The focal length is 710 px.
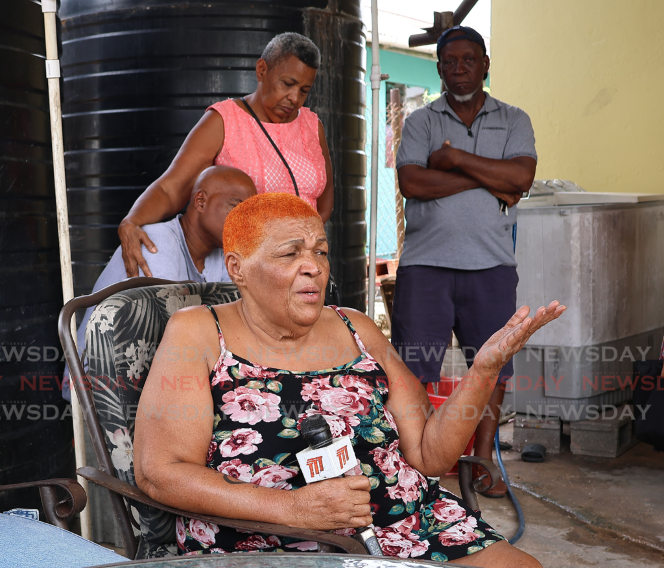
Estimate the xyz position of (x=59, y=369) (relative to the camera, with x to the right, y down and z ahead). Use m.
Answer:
(-0.99, 0.31, 2.57)

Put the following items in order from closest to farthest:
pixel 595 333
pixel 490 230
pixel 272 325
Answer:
pixel 272 325
pixel 490 230
pixel 595 333

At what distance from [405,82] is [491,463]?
967 cm

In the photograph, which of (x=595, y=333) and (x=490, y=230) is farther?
(x=595, y=333)

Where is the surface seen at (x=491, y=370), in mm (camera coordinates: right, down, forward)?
(395, 215, 1753)

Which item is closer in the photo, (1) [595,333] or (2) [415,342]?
(2) [415,342]

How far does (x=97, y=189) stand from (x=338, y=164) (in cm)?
119

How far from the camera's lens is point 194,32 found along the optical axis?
3.23 metres

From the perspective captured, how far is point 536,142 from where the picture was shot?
5.44 meters

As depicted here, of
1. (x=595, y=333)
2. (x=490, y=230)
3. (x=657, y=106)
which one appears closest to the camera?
(x=490, y=230)

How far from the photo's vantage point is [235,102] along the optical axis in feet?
9.12

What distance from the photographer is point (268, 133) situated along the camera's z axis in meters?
2.76

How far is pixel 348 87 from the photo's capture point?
3.65 metres

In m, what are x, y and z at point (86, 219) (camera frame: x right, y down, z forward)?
(-1.20, -0.31, 3.45)

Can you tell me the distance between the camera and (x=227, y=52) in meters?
3.27

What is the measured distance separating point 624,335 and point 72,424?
314cm

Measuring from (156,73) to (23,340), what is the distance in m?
1.49

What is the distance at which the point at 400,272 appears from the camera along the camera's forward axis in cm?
343

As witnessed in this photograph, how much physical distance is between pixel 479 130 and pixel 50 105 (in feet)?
6.31

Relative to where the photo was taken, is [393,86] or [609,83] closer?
[609,83]

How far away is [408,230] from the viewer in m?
3.45

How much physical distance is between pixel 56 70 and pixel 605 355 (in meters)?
3.29

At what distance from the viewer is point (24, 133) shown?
2324 mm
